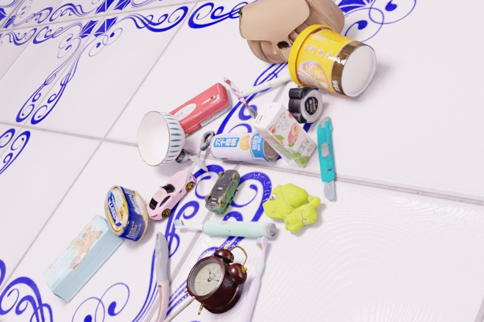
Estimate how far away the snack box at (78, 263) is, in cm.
114.7
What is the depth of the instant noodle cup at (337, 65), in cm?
99.3
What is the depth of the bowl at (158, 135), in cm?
117.1
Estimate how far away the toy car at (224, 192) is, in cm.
101.9
